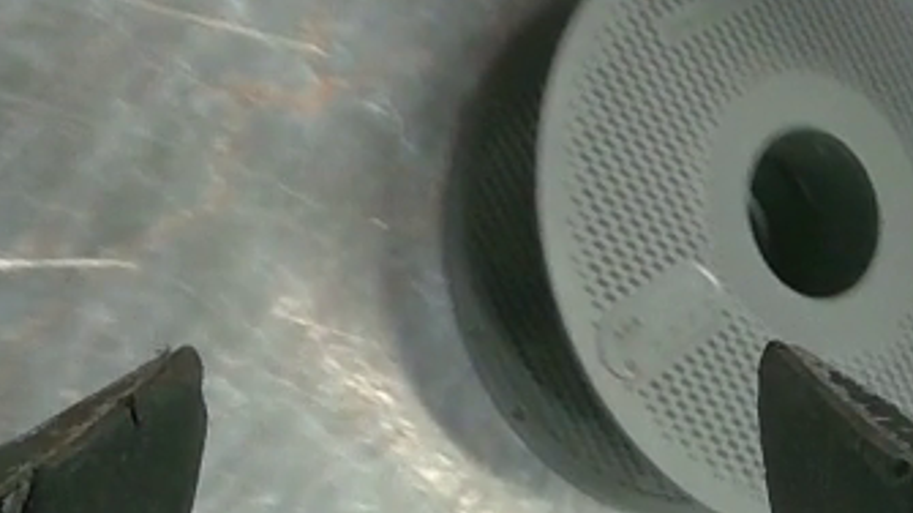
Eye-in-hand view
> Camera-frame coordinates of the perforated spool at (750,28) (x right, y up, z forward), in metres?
(0.081, 0.064, 0.333)
